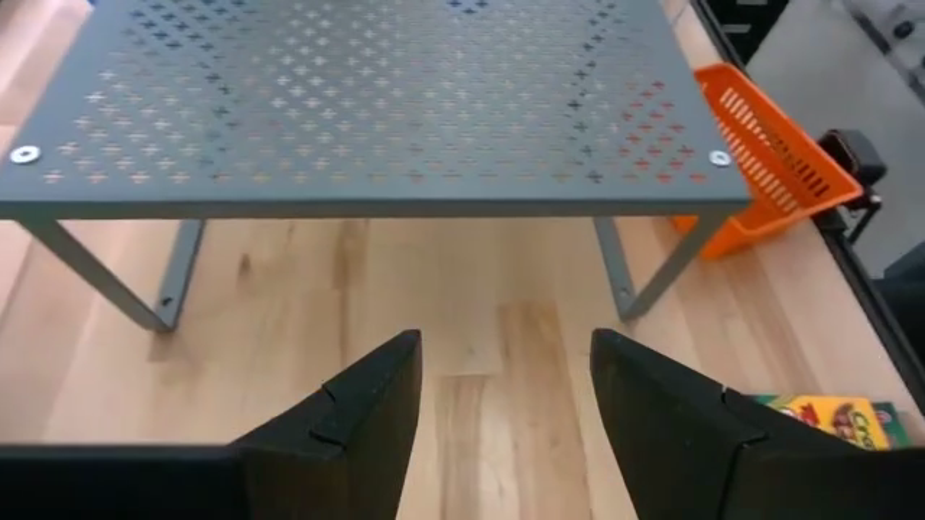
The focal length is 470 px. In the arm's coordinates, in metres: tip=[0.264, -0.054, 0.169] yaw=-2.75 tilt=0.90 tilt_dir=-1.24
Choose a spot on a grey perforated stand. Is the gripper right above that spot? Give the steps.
Grey perforated stand: pixel (362, 100)
Where the gripper would land: (460, 465)
Error right in the image ≈ -0.056 m
Error up in the image ≈ 0.140 m
Image right, in the arm's axes = (cos(yaw), sin(yaw)) = (cos(-2.75), sin(-2.75)) = (-0.924, -0.382)
Image up, in the arm's axes = (-sin(yaw), cos(yaw)) = (0.382, -0.924)
Move = error right × image right + error up × image up = -0.056 × (-0.924, -0.382) + 0.140 × (0.382, -0.924) = (0.105, -0.108) m
New position = tip + move = (0.264, -0.054) + (0.105, -0.108) = (0.369, -0.162) m
Length of the move = √(0.105² + (-0.108)²) = 0.151 m
Lined up (within 0.02 m)? 0.151 ≥ 0.02, so no
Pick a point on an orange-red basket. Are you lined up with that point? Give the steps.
Orange-red basket: pixel (759, 137)
Where the gripper would land: (460, 465)
Error right in the image ≈ 0.235 m
Error up in the image ≈ 0.236 m
Image right, in the arm's axes = (cos(yaw), sin(yaw)) = (cos(-2.75), sin(-2.75)) = (-0.924, -0.382)
Image up, in the arm's axes = (-sin(yaw), cos(yaw)) = (0.382, -0.924)
Move = error right × image right + error up × image up = 0.235 × (-0.924, -0.382) + 0.236 × (0.382, -0.924) = (-0.127, -0.308) m
New position = tip + move = (0.264, -0.054) + (-0.127, -0.308) = (0.137, -0.362) m
Length of the move = √((-0.127)² + (-0.308)²) = 0.333 m
Lined up (within 0.02 m)? 0.333 ≥ 0.02, so no
